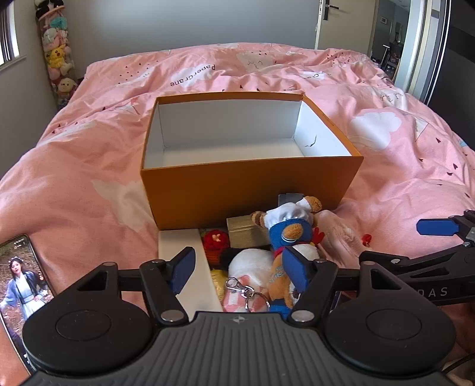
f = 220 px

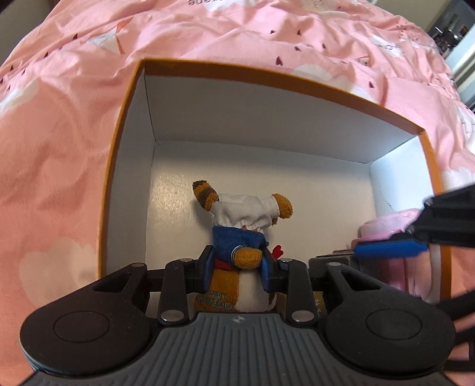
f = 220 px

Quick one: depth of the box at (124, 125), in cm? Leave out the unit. 11.7
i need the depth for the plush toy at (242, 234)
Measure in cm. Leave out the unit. 14.5
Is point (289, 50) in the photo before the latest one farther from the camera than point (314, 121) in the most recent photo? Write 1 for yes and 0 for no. 1
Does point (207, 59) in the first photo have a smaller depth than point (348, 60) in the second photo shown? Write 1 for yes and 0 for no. 0
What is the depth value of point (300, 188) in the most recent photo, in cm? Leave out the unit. 25.6
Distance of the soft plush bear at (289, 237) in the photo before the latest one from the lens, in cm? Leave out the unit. 20.9
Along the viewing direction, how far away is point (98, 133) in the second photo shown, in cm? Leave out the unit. 19.5
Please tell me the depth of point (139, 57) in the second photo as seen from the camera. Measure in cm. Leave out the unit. 24.0
